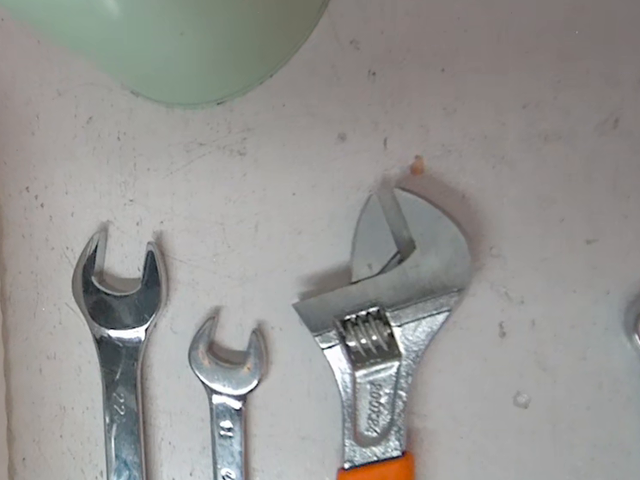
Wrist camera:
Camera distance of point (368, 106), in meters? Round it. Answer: 0.23 meters
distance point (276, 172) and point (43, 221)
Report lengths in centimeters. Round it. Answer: 11 centimeters
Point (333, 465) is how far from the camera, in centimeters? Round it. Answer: 23 centimeters
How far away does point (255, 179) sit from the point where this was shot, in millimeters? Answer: 235 millimeters
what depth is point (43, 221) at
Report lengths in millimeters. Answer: 246 millimeters
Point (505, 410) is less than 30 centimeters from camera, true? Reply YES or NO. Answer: YES
